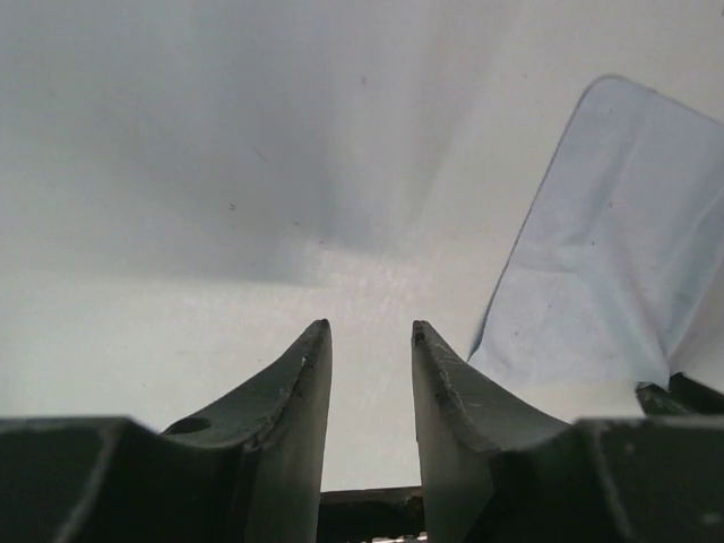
### How far away from the viewer does the spot at [669, 173] sit?
A. 18.8 cm
B. 26.5 cm
A. 18.8 cm

### Looking at this photo, what's the depth of the spot at [114, 183]?
A. 7.1 cm
B. 13.1 cm
B. 13.1 cm

### Depth of the spot at [498, 373] from the viewer?
A. 21.9 cm
B. 11.6 cm
C. 6.1 cm
A. 21.9 cm

### From this vantage point, how far off is the spot at [450, 342]?
A. 20.0 cm
B. 11.4 cm
A. 20.0 cm

### the spot at [189, 27] vs the spot at [363, 489], which is further away
A. the spot at [189, 27]
B. the spot at [363, 489]
B. the spot at [363, 489]

